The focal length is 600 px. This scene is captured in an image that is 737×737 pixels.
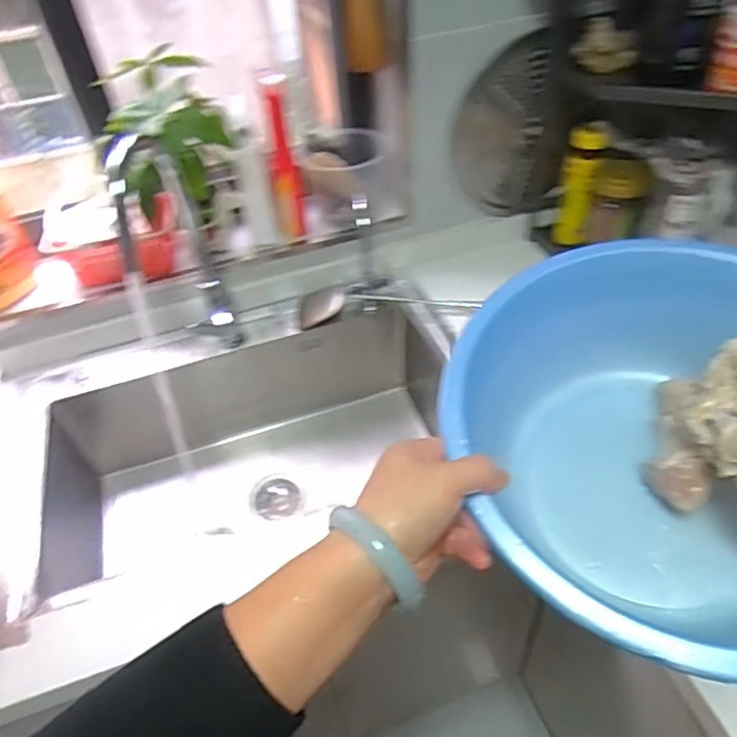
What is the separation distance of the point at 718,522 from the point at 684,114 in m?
0.84

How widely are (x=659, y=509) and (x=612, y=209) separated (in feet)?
2.52

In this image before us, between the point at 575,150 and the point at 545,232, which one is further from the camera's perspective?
the point at 545,232

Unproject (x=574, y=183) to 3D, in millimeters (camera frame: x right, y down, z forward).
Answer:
(381, -343, 1118)

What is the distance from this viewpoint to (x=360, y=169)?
114.3 cm

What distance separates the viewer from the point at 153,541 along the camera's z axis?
105.1 centimetres

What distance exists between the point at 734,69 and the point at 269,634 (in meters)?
0.96

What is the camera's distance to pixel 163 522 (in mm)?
1061

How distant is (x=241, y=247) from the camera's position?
3.645ft

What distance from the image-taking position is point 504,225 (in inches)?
48.58

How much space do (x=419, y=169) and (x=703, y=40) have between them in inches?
18.41

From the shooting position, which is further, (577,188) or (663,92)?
(577,188)

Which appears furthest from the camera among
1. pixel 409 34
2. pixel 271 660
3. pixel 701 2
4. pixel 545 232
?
pixel 545 232

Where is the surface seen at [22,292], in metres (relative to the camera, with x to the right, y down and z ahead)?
(-0.606, -0.134, 1.057)

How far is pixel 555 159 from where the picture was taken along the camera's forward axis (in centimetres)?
112.6

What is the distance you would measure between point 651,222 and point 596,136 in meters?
0.18

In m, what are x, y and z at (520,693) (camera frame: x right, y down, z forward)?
(0.340, 0.724, 1.348)

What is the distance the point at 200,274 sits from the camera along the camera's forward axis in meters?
1.09

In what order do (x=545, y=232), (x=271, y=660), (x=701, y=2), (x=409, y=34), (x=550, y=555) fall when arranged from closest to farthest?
(x=271, y=660), (x=550, y=555), (x=701, y=2), (x=409, y=34), (x=545, y=232)

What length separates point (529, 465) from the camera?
1.674 ft

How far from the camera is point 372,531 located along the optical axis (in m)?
0.33

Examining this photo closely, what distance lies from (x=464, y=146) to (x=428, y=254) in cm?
20.5

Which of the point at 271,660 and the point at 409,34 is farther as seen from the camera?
the point at 409,34
